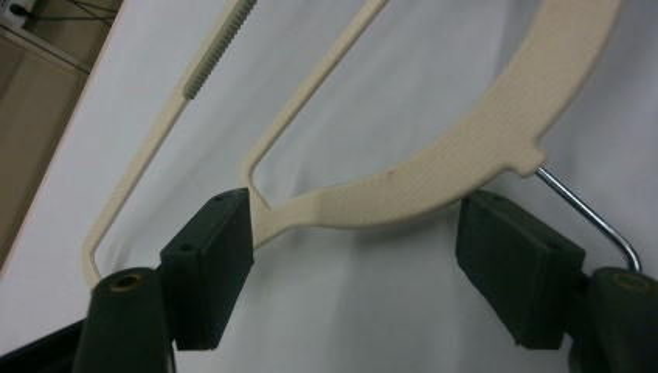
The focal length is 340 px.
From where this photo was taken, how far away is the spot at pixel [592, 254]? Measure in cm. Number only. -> 9.3
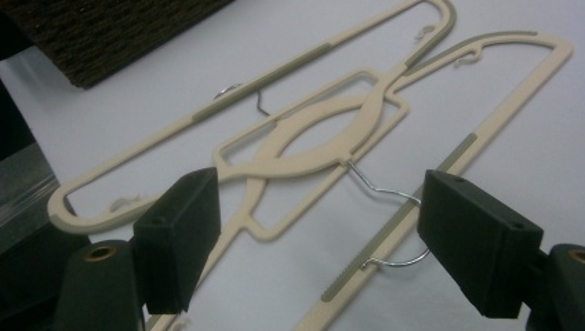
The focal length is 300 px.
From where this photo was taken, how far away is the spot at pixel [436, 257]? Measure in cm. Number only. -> 9.2
